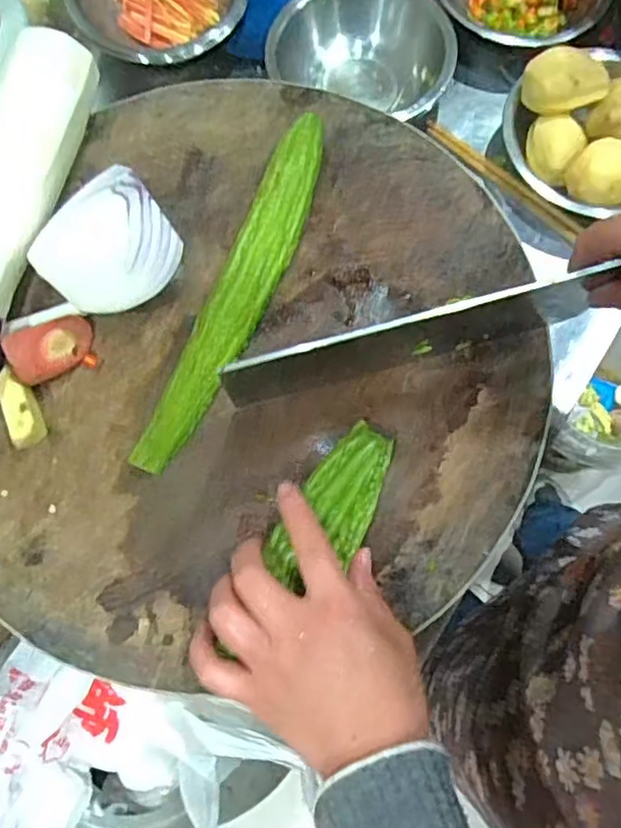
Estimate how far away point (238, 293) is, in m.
0.412
